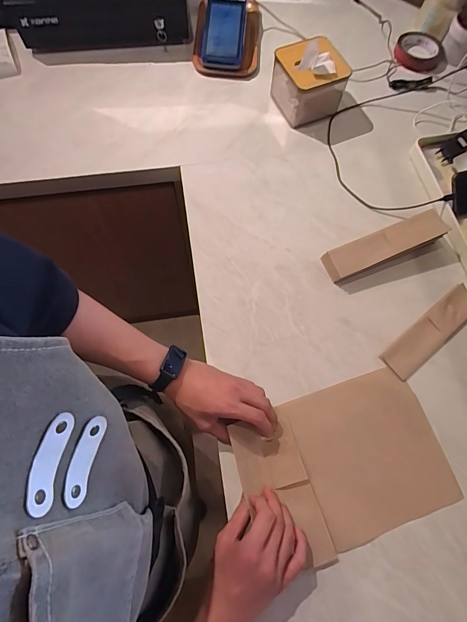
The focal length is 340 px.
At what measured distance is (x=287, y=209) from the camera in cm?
61.5

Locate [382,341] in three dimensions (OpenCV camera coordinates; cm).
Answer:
(23.8, 4.8, 54.3)

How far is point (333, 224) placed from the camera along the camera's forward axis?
604 mm

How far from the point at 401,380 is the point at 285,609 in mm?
344

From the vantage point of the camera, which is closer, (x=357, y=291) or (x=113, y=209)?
(x=357, y=291)

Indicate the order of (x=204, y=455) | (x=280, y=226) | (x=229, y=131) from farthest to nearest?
(x=204, y=455), (x=229, y=131), (x=280, y=226)

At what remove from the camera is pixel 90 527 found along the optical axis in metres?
0.239

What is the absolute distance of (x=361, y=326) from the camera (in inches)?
21.83

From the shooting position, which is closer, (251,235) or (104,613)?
(104,613)

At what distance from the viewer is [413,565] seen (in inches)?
17.72

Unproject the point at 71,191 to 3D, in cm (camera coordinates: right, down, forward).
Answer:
(-31.3, -23.2, 65.7)

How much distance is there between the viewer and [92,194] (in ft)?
2.207

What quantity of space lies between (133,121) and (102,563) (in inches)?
27.74

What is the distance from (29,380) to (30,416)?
0.024m

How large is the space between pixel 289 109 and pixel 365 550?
73.8 centimetres

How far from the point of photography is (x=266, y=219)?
1.995ft

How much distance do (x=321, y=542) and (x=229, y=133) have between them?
70.2 cm

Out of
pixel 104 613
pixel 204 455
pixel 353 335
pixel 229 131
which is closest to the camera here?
pixel 104 613

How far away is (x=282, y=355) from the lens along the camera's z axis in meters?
0.530

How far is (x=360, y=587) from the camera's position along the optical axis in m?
0.434

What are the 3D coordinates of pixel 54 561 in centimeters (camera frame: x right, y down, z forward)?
(-10.3, 14.4, 19.6)

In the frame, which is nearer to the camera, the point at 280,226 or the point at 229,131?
the point at 280,226

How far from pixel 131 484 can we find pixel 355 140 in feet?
2.302
